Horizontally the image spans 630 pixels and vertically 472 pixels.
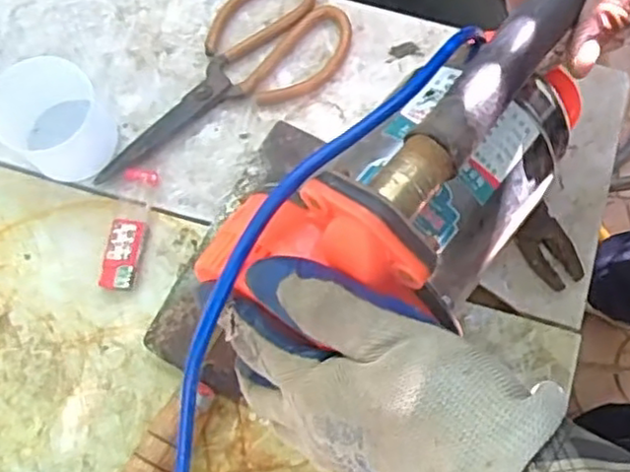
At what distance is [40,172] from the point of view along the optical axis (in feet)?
1.56

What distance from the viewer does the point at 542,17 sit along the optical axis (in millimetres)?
322

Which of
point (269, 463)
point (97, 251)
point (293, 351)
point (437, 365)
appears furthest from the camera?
point (97, 251)

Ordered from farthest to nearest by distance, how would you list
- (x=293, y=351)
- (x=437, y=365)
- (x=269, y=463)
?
(x=269, y=463), (x=293, y=351), (x=437, y=365)

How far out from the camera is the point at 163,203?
46.5cm

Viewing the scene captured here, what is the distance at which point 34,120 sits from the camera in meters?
0.48

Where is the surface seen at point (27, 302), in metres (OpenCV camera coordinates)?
(-0.188, 0.043, 0.450)

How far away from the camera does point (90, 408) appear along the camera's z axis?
1.404ft

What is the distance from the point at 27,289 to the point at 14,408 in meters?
0.08

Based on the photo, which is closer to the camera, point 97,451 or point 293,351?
point 293,351

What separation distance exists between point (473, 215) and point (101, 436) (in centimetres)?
26.5

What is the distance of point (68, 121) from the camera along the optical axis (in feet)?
1.58

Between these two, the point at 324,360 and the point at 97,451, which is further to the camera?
the point at 97,451

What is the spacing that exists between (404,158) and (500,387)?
103 mm

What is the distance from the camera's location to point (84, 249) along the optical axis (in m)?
0.46

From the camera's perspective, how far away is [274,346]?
290 millimetres

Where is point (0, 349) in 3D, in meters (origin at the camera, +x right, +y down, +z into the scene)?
(-0.201, 0.073, 0.443)

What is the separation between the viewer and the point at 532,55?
0.32m

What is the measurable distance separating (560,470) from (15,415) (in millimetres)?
339

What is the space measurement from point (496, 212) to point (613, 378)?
3.046 ft

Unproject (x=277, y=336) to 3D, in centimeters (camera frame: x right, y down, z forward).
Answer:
(-1.6, 4.3, 29.2)

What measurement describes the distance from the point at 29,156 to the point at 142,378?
17.5 cm

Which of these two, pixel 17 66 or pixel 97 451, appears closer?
pixel 97 451
